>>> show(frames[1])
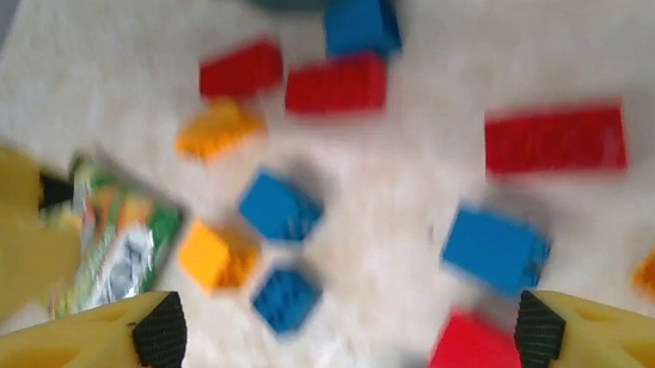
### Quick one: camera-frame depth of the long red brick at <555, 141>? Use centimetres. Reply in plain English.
22.7cm, roughly.

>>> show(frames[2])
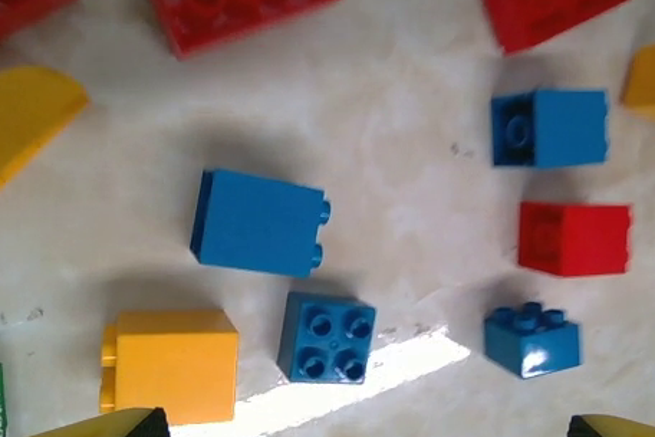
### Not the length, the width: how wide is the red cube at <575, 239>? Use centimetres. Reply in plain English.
Something like 3.1cm.

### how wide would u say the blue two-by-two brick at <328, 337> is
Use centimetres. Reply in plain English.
3.4cm, roughly.

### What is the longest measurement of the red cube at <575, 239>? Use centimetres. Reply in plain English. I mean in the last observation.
It measures roughly 4.8cm.

